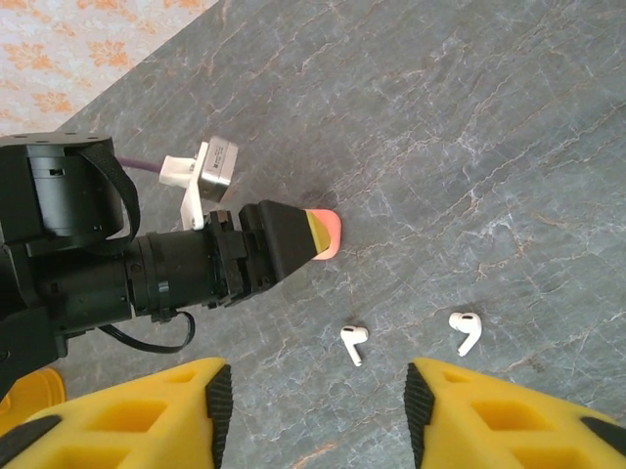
Report the depth value at pixel (467, 318). Report lengths in centimeters.
Answer: 27.4
From the camera, how far is pixel (511, 244) in centimeters?
Answer: 27.7
Find out if pixel (407, 221) is farther than 10 cm from the camera
Answer: yes
how far away is pixel (431, 386) from the camera in this shot
Report lengths in centimeters.
Answer: 7.4
